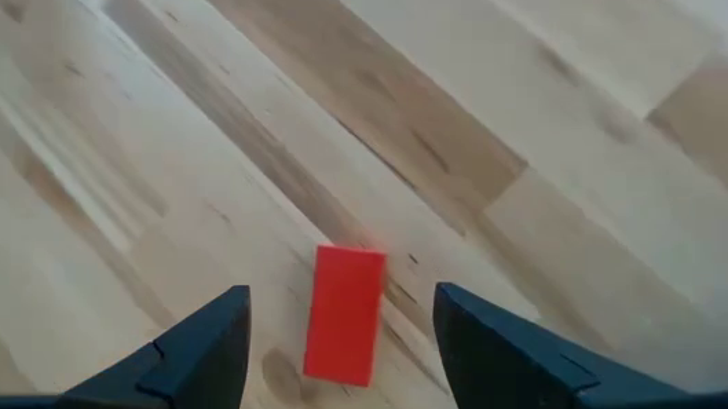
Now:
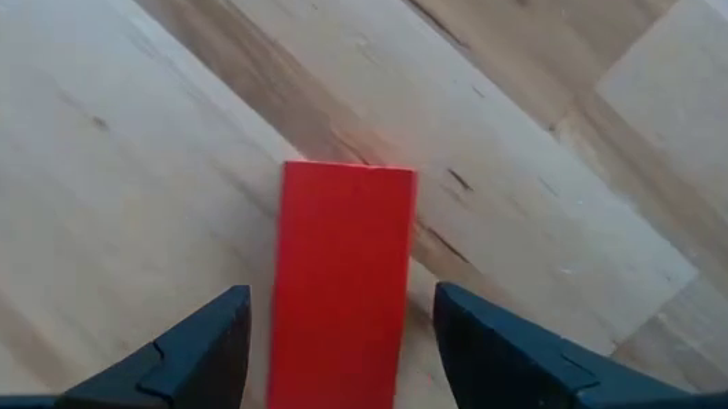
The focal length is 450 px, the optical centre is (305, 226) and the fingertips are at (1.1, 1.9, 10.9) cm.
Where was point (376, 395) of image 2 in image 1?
[361, 368]
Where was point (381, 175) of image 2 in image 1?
[366, 255]
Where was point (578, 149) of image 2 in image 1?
[477, 247]
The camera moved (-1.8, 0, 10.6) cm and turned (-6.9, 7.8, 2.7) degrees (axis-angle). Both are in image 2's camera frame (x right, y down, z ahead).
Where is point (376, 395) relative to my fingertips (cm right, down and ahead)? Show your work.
Same point in image 1: (361, 368)
Lens distortion: small
Without the rotation = (361, 368) rotated by (6.9, -7.8, -2.7) degrees = (304, 308)
Disparity in y = 308 - 395 = -87 px
Pixels from centre = 308 - 226 = 82 px
Depth = (focal length * move down - pixels from centre * move ahead) / disparity = (450 * 0 - 82 * 10.6) / (-87) = (0 - 869.2) / (-87) = -869.2 / (-87) = 10.0 cm
Right of the camera = (x - centre x) * depth / focal length = (376 - 305) * 10.0 / 450 = 1.6 cm
Down from the camera = (y - centre y) * depth / focal length = (395 - 226) * 10.0 / 450 = 3.8 cm
From the fingertips = (right, down, depth) - fingertips = (1.6, 3.8, 10.0) - (1.1, 1.9, 10.9) = (0.5, 1.9, -0.9) cm
Between the fingers? maybe
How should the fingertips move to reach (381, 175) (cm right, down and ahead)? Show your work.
Same point in image 1: (366, 255)
Lens distortion: small
Without the rotation = (366, 255) rotated by (6.9, -7.8, -2.7) degrees = (304, 199)
Disparity in x = 304 - 381 = -77 px
Pixels from centre = 304 - 305 = -1 px
Depth = (focal length * move right - pixels from centre * move ahead) / disparity = (450 * (-1.8) - (-1) * 10.6) / (-77) = (-810 - (-10.6)) / (-77) = -799.4 / (-77) = 10.4 cm
Right of the camera = (x - centre x) * depth / focal length = (381 - 305) * 10.4 / 450 = 1.8 cm
Down from the camera = (y - centre y) * depth / focal length = (175 - 226) * 10.4 / 450 = -1.2 cm
From the fingertips = (right, down, depth) - fingertips = (1.8, -1.2, 10.4) - (1.1, 1.9, 10.9) = (0.7, -3.1, -0.5) cm
Between the fingers? no
